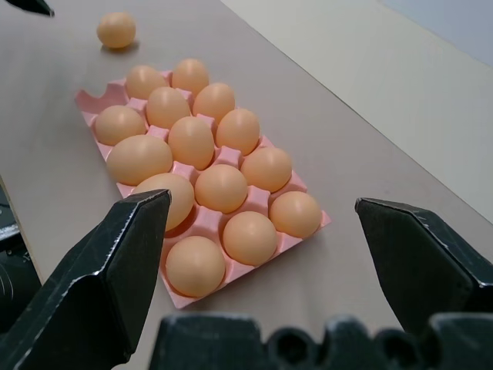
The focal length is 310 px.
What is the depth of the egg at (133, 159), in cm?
22.8
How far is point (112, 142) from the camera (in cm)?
24.8
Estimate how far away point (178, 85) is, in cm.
31.7
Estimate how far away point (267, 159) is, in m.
0.250
